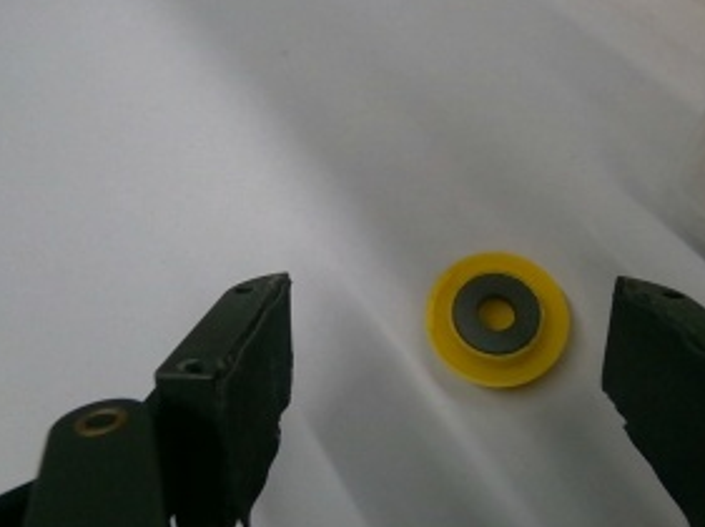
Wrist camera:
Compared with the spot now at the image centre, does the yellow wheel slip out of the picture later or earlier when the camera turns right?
later
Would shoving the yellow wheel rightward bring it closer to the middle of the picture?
no
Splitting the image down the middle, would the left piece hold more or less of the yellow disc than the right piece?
less
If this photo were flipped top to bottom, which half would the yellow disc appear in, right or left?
right
